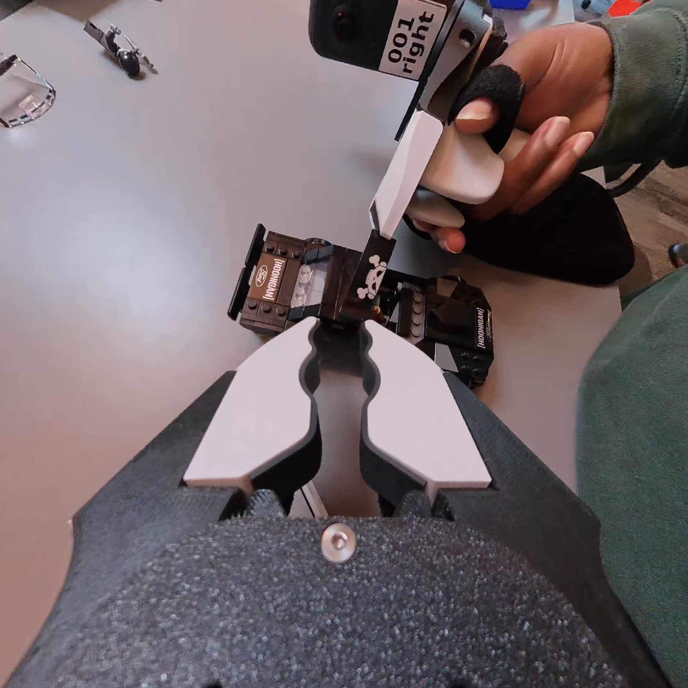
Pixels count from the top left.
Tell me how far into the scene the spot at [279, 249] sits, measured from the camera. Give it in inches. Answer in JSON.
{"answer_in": 6.9}
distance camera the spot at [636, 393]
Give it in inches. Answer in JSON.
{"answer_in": 7.3}
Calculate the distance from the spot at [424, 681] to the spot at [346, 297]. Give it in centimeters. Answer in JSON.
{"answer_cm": 13.1}
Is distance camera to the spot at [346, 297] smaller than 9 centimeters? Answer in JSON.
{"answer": false}
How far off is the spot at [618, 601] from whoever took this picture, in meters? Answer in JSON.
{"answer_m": 0.155}
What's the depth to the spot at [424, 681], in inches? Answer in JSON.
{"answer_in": 1.4}
